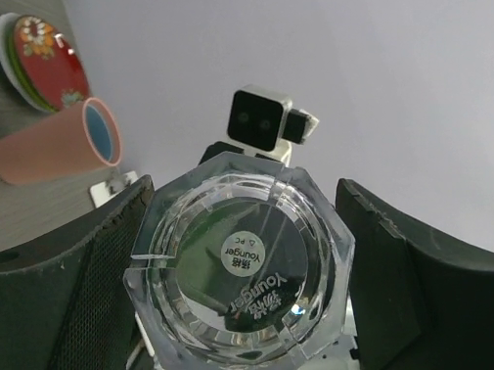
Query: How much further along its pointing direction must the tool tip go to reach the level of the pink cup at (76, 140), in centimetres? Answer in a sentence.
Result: The remaining forward travel before the fingers are even with the pink cup at (76, 140) is 18.6 centimetres.
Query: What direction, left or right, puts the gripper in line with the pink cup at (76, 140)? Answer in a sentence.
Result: With respect to the fingers, the pink cup at (76, 140) is located on the left.
